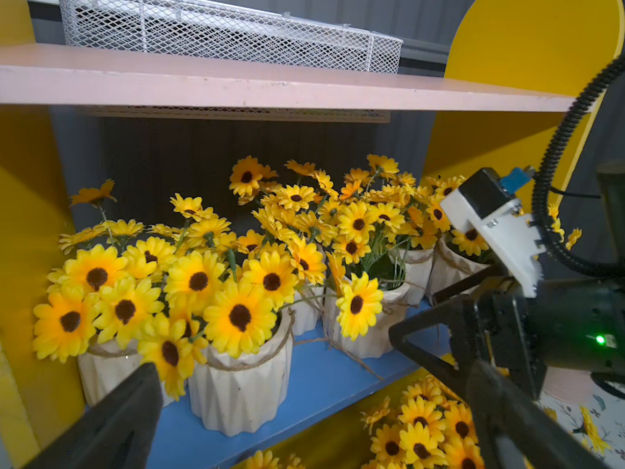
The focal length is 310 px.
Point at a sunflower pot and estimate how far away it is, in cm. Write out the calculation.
Pixel: (236, 389)
Edges: (191, 408), (290, 361)
Size in pixels = sqrt((290 - 191)^2 + (408 - 361)^2) = 110 px
True size ≈ 9.0 cm
Distance = focal length * true size / size in pixels = 310 * 9.0 / 110 = 25.4 cm
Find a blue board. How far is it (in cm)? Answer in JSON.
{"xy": [327, 381], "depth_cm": 31.2}
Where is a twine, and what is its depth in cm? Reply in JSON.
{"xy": [217, 367], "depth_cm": 23.7}
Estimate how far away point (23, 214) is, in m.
0.179
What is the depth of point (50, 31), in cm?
35.9
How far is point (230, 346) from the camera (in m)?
0.168
